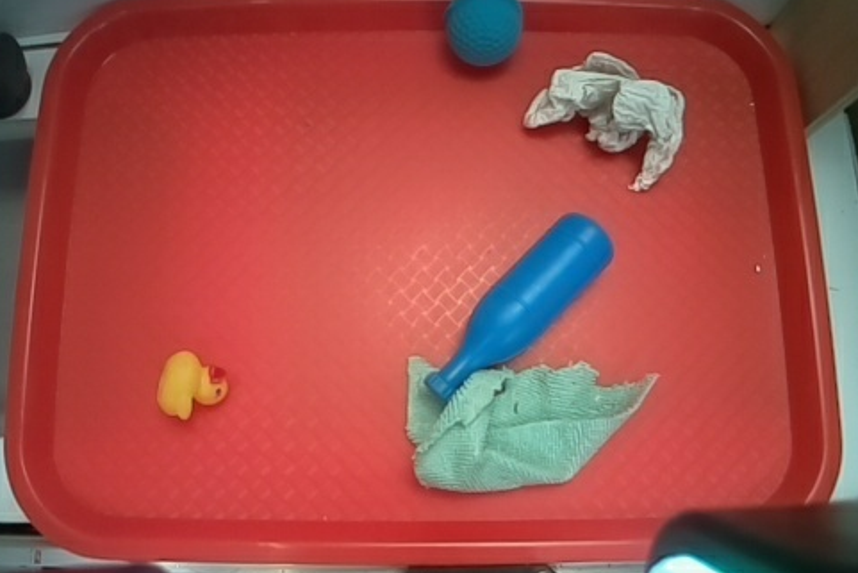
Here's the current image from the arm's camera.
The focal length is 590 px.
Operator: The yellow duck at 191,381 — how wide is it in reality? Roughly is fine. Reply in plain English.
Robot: Side to side, the width of the yellow duck at 191,381 is about 27 mm.
